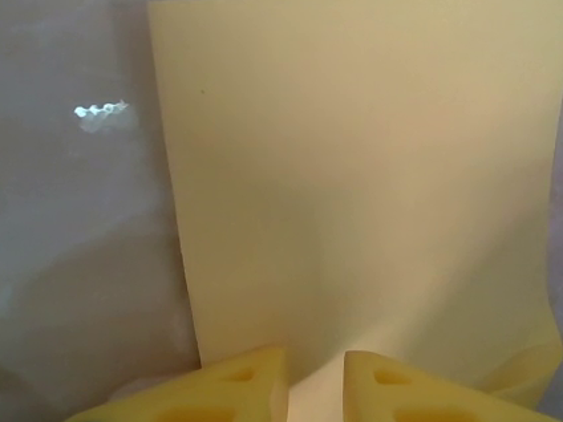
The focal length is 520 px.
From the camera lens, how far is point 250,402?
7.2 cm

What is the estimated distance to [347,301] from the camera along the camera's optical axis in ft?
0.327

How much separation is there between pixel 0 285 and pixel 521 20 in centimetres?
10.7

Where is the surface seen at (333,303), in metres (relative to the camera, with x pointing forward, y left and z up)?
(0.098, -0.010, -0.017)

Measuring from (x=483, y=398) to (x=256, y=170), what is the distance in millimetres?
47

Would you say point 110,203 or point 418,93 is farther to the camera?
point 418,93

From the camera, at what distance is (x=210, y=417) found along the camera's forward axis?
2.89 inches

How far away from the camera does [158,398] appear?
0.242 ft

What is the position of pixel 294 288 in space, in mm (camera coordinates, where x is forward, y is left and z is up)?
(93, -2, -14)

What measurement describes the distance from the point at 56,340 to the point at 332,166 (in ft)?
0.164

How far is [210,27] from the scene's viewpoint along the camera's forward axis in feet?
0.244

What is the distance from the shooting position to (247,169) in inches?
3.24

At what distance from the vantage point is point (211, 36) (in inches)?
2.94

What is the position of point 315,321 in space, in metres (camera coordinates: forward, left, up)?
(0.097, -0.006, -0.020)

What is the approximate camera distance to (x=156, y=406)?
7.2 cm

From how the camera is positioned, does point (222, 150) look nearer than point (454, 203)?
Yes

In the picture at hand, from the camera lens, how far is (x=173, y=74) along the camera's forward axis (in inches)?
2.91

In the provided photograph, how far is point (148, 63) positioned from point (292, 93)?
0.023 m

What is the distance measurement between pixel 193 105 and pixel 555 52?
0.090 m

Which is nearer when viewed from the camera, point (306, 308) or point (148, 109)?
point (148, 109)

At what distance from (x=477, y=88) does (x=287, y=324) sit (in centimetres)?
6.0
